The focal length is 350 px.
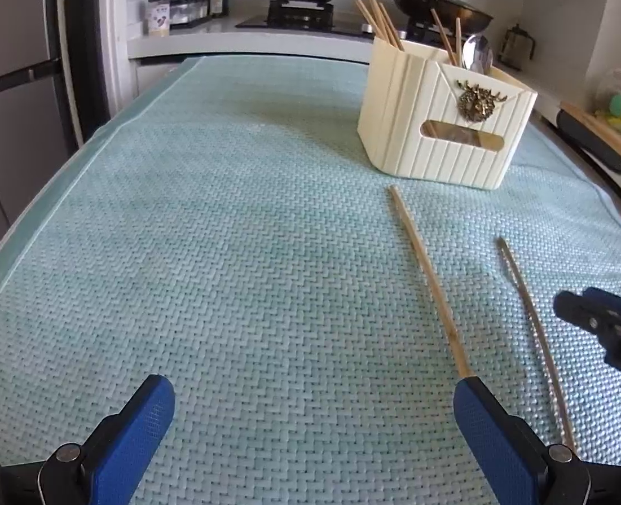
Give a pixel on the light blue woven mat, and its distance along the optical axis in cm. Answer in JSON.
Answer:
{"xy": [230, 275], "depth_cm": 22.3}

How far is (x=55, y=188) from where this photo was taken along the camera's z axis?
0.281 m

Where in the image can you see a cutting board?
[620, 148]

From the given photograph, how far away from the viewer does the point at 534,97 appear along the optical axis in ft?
0.900

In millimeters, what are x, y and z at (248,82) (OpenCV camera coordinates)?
(-105, -292, 538)

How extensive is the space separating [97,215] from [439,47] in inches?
38.55

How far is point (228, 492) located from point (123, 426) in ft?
0.261

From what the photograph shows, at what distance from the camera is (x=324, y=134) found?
397 mm

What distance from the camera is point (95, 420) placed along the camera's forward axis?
138 mm

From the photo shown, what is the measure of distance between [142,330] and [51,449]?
90mm

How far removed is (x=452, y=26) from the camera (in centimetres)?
79.1

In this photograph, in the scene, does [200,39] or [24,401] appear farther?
[200,39]

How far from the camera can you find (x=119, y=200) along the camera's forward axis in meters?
0.272

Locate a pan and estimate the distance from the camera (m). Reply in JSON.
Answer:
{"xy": [445, 7], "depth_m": 0.731}

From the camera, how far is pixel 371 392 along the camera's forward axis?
170mm

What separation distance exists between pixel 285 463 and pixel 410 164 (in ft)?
0.941

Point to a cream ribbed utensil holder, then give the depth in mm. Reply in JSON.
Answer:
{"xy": [445, 125], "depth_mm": 301}

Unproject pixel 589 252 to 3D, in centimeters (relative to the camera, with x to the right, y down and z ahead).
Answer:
(31.6, -0.8, 30.2)

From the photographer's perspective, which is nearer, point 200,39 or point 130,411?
point 130,411

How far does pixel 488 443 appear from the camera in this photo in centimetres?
7.7

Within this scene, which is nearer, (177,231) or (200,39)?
(177,231)
